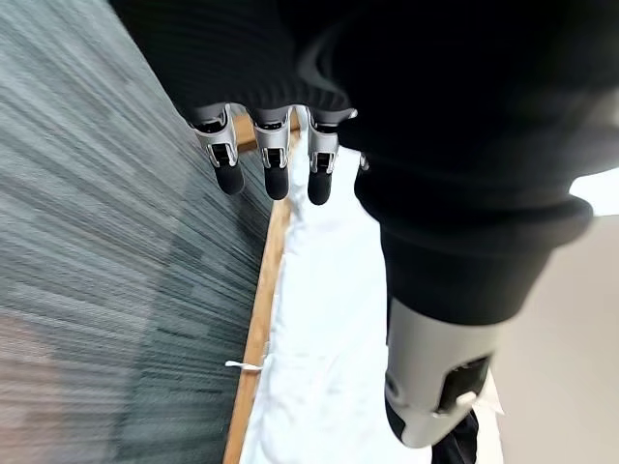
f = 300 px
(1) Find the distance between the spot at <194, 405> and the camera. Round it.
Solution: 28 inches
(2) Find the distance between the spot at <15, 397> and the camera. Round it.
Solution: 17 inches
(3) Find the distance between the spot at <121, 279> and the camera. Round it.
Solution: 23 inches
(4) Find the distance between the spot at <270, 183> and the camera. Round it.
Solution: 8 inches
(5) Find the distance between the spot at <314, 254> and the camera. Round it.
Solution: 21 inches
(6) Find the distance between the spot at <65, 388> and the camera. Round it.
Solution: 19 inches
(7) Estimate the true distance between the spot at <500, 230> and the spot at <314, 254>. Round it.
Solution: 19 inches
